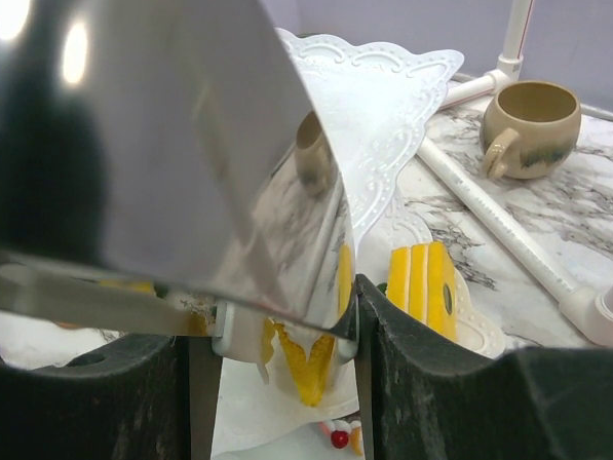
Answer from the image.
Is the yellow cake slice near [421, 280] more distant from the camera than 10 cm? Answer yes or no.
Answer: yes
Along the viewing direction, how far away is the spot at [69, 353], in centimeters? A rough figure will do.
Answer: 42
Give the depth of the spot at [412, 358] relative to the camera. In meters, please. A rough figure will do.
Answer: 0.07
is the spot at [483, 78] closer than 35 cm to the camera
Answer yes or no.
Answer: no
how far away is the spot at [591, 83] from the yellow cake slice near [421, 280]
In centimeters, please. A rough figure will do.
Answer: 51
